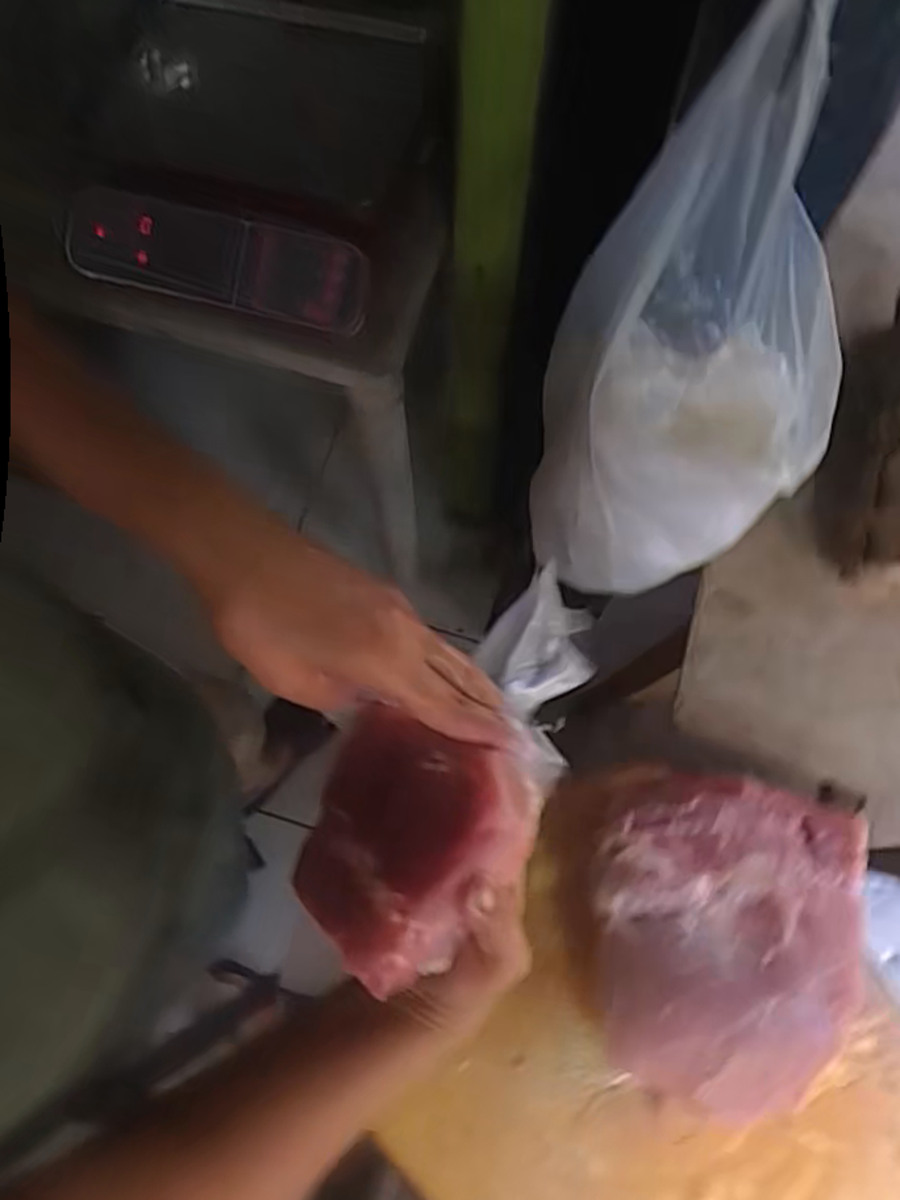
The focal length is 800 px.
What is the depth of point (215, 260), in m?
0.783
